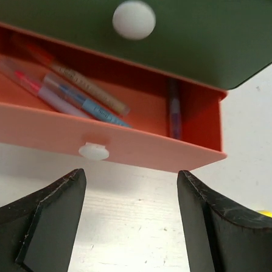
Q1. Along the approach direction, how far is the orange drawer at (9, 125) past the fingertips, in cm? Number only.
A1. 2.0

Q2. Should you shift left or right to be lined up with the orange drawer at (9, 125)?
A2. left

